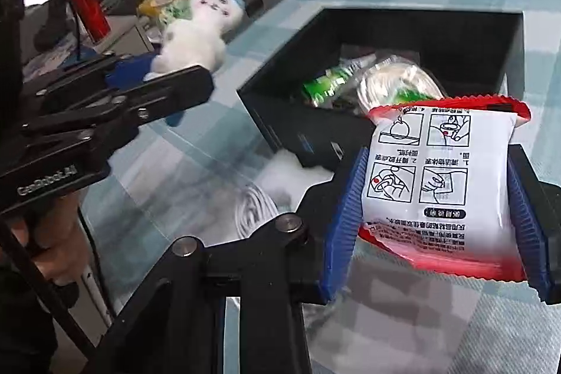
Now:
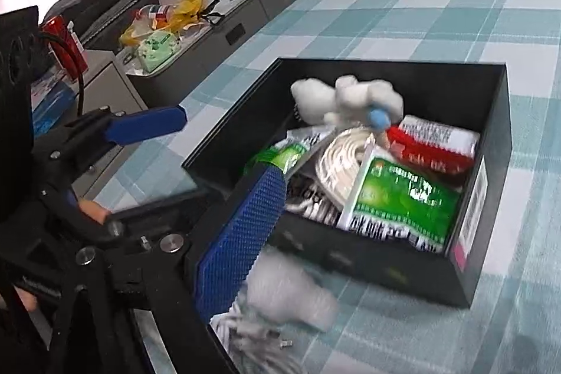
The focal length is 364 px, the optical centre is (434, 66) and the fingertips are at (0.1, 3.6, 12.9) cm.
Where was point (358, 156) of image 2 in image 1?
[396, 84]
